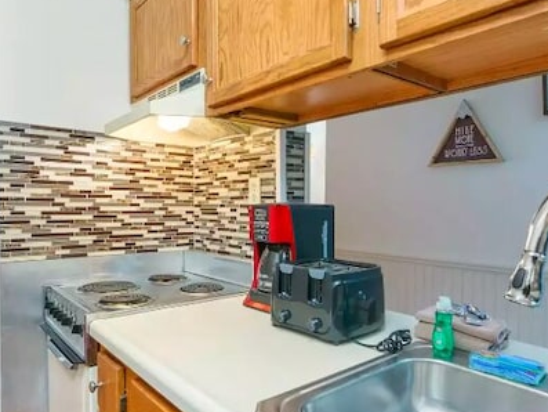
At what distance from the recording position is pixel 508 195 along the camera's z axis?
7.43 ft

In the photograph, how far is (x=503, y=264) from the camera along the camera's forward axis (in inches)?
88.6

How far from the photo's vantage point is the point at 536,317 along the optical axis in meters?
2.08

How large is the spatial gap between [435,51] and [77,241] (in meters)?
1.45

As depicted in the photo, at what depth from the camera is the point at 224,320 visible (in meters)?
1.18

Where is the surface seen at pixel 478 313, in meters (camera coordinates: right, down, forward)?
(0.50, 0.26, 1.00)

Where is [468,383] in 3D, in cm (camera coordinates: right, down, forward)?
(39, 36, 82)

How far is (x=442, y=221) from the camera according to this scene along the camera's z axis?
8.44 ft

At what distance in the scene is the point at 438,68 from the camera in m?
0.97

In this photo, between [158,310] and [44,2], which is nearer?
[158,310]

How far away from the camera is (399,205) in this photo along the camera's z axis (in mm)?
2823

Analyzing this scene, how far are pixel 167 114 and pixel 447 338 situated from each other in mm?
999

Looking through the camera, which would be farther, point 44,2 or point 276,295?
point 44,2

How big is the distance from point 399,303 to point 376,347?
1.90 m

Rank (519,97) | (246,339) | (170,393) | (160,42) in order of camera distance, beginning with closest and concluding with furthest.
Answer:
(170,393) < (246,339) < (160,42) < (519,97)

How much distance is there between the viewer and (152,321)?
1176 mm

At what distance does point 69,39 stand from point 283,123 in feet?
2.89

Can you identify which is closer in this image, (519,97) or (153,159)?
(153,159)

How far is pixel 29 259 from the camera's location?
159 centimetres

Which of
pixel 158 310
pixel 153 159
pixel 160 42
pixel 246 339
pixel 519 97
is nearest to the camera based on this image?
pixel 246 339

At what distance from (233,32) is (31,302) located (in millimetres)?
1186

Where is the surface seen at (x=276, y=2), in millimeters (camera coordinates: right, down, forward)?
(10, -503, 1066)

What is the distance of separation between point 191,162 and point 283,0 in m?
1.06
